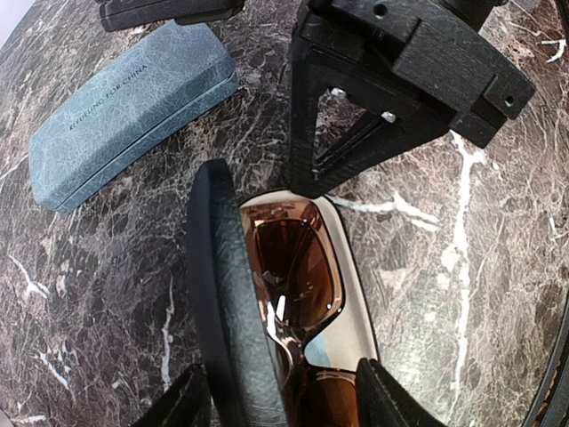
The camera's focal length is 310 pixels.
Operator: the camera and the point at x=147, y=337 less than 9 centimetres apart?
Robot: No
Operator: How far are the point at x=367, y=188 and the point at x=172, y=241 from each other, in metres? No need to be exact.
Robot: 0.12
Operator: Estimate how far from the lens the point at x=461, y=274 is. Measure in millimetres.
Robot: 145
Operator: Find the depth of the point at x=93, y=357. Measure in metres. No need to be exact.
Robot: 0.17
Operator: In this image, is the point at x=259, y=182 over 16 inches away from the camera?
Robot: No
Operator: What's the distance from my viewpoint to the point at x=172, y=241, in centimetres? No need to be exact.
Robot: 17
